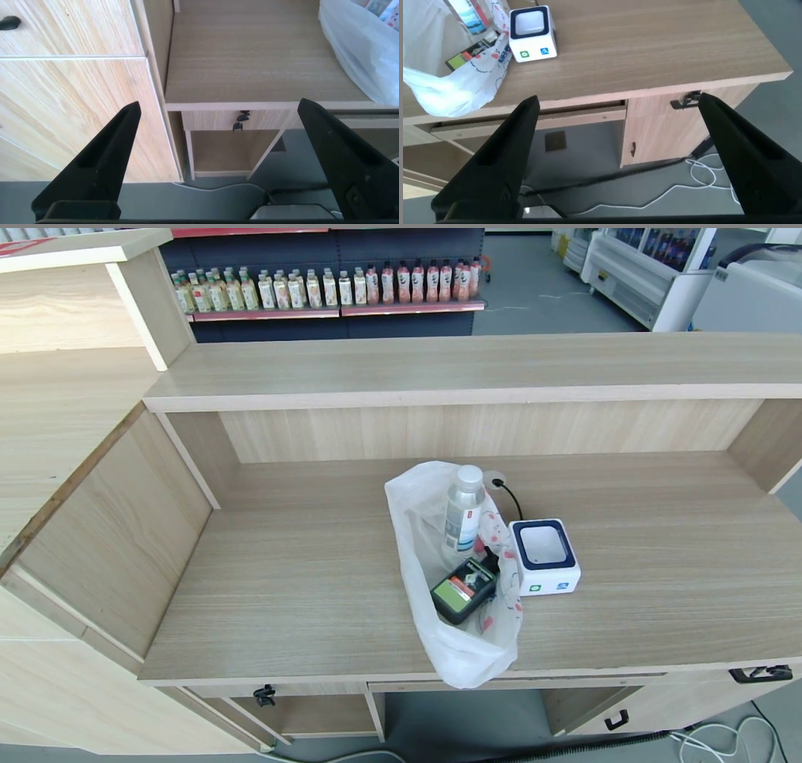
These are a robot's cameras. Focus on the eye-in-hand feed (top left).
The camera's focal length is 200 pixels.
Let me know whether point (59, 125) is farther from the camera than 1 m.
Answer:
no
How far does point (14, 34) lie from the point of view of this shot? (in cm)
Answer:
29.1 cm
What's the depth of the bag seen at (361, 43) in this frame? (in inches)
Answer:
15.9 in
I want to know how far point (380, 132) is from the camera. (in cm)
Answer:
82.7 cm
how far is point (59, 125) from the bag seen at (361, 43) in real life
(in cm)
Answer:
70.2 cm
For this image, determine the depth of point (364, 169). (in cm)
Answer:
7.8 cm
